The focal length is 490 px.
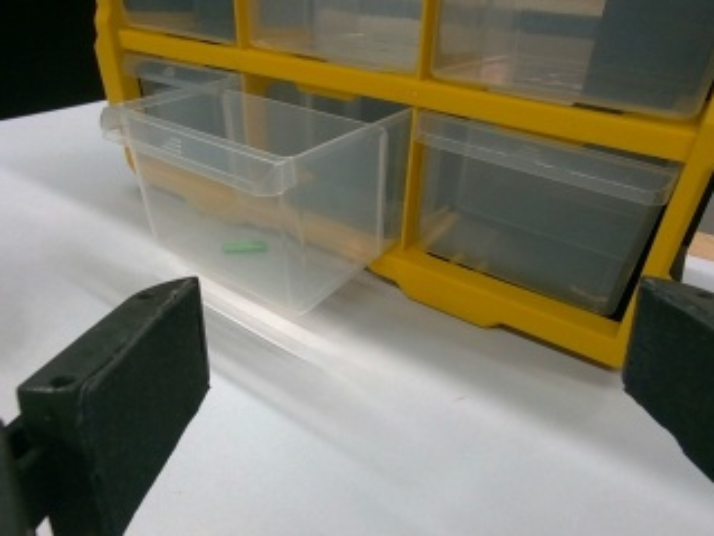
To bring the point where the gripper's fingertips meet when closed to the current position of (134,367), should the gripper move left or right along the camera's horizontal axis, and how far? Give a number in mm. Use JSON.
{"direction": "left", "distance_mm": 45}

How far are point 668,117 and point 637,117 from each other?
1.1 cm

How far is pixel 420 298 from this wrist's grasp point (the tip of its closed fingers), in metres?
0.166

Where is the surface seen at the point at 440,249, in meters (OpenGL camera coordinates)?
(0.048, 0.011, -0.274)

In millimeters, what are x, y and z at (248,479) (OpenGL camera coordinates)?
(-41, -80, -185)

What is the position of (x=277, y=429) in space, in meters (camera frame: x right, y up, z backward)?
(-0.033, -0.068, -0.204)

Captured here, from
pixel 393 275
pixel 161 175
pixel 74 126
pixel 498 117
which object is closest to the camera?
pixel 498 117

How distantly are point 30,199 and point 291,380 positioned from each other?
29.5 cm

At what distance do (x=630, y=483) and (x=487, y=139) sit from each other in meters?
0.154

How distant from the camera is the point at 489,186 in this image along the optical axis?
9.51 inches

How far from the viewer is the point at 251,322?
0.263 m

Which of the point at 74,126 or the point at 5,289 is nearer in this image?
the point at 5,289

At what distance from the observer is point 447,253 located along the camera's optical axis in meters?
0.273

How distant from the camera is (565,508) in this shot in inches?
6.89

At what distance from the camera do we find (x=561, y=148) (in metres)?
0.204

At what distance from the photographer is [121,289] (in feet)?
0.944

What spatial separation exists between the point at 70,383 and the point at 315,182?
15.0 centimetres

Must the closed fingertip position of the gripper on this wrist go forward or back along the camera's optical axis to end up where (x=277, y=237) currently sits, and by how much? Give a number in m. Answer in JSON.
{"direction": "forward", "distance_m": 0.099}

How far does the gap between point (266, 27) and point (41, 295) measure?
20.0cm

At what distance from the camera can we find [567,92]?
201mm

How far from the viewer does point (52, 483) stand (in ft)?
0.204

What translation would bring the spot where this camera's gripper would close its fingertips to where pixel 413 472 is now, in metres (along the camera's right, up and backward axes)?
(0.009, -0.073, -0.076)

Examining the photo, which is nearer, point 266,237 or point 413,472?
point 413,472

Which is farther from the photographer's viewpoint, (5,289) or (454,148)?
(5,289)

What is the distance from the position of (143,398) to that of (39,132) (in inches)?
22.28

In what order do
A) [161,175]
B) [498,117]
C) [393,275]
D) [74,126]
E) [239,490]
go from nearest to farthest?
[239,490] < [498,117] < [161,175] < [393,275] < [74,126]

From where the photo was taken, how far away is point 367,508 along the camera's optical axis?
0.574 feet
